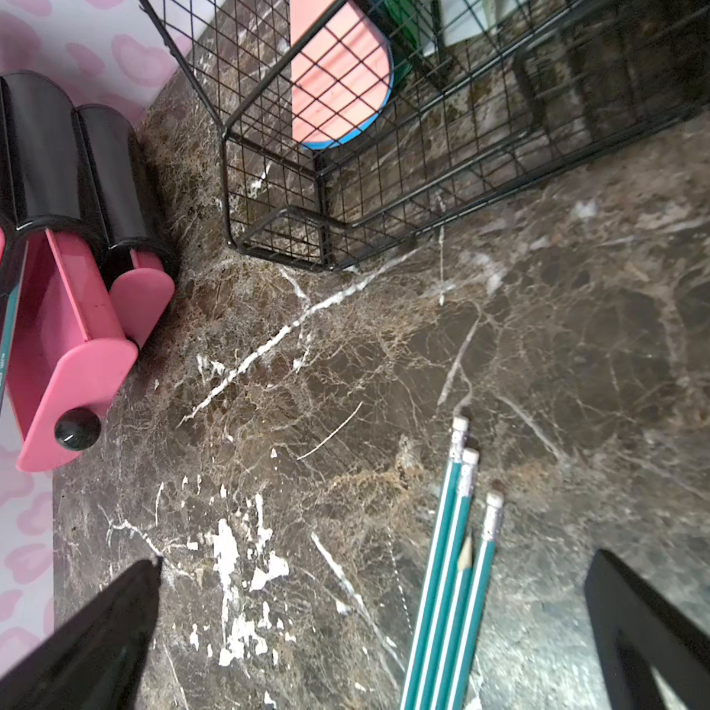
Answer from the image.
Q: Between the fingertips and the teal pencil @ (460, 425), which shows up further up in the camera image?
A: the teal pencil @ (460, 425)
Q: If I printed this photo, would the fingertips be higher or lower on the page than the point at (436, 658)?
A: higher
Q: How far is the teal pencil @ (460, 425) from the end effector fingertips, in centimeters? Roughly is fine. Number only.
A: 11
